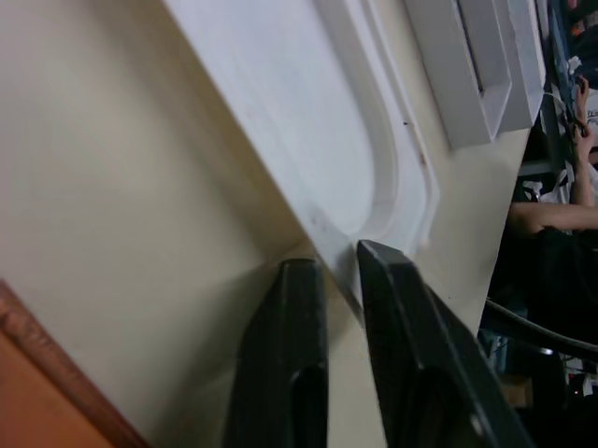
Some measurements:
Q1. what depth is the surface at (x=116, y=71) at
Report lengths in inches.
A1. 3 in.

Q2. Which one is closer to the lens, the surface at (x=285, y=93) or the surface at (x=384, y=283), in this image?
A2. The surface at (x=384, y=283).

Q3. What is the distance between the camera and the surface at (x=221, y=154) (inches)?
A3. 3 in.

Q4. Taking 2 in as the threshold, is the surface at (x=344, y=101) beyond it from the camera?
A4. Yes.

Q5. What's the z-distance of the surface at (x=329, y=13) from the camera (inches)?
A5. 5 in.

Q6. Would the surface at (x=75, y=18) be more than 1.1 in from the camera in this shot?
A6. Yes.

